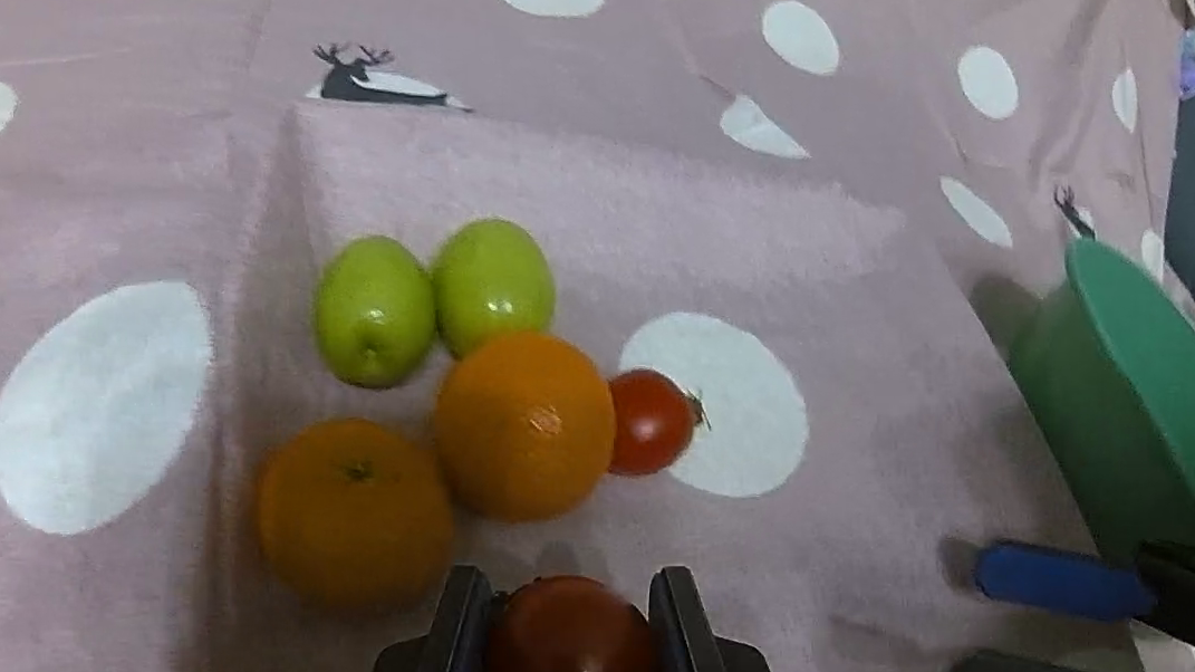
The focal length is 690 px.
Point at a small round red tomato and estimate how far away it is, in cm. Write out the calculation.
Location: (655, 414)
Endpoints: (653, 370), (654, 472)
Size in pixels = sqrt((654 - 653)**2 + (472 - 370)**2) = 102 px
Real size ~ 2.8 cm
Distance from the camera = focal length * real size / size in pixels = 690 * 2.8 / 102 = 18.9 cm
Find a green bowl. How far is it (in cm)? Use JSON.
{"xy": [1157, 439], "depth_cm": 17.3}
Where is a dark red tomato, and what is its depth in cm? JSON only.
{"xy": [568, 656], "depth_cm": 10.2}
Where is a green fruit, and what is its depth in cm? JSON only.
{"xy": [376, 298], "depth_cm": 17.0}
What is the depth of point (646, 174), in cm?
24.8
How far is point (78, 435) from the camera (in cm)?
13.0
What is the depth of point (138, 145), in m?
0.202
